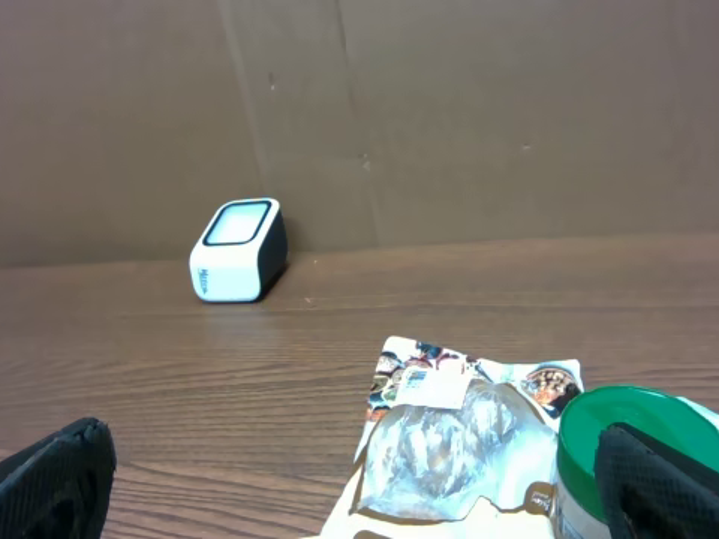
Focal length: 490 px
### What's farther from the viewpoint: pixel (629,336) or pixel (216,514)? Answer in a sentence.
Pixel (629,336) is farther.

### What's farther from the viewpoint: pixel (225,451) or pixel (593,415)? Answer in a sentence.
Pixel (225,451) is farther.

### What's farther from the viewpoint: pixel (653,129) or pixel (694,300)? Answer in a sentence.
Pixel (653,129) is farther.

